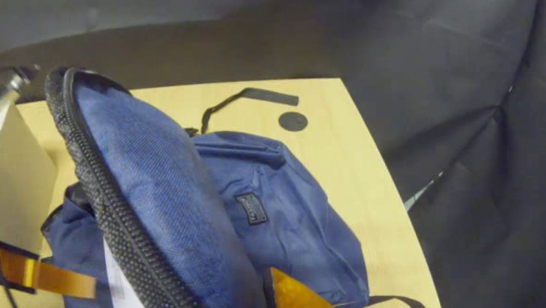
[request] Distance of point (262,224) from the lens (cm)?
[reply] I'd estimate 38.1 cm.
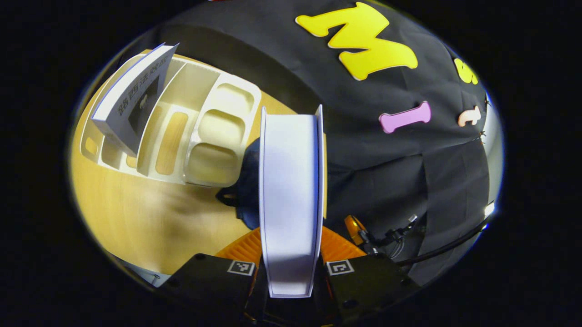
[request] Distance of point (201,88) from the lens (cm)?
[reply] I'd estimate 20.8 cm.
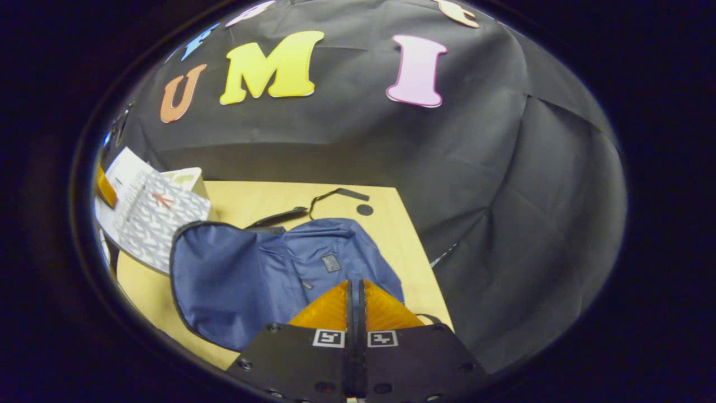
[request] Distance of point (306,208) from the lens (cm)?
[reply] I'd estimate 55.2 cm.
